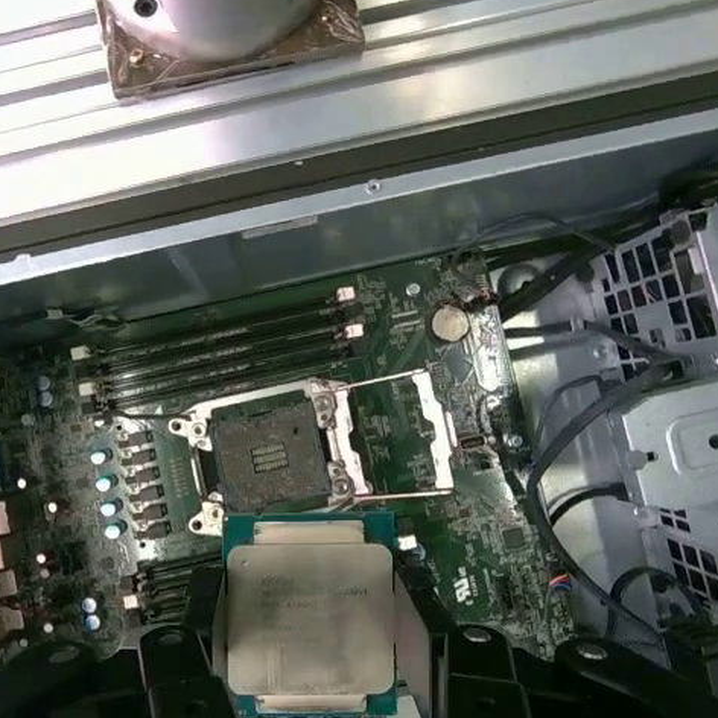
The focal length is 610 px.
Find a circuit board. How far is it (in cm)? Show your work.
Location: (66, 441)
Edges: (15, 548), (525, 448)
Apparent span = √((525 - 15)² + (548 - 448)²) = 520 px
Physical span ≈ 28.5 cm
Depth = focal length · physical span / apparent span = 610 · 28.5 / 520 = 33.4 cm
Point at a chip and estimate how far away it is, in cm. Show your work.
Location: (271, 461)
Edges: (218, 469), (321, 447)
Apparent span = √((321 - 218)² + (469 - 447)²) = 105 px
Physical span ≈ 5.8 cm
Depth = focal length · physical span / apparent span = 610 · 5.8 / 105 = 33.7 cm
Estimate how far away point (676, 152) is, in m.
0.25
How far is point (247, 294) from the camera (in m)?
0.34
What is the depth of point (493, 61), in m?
0.37
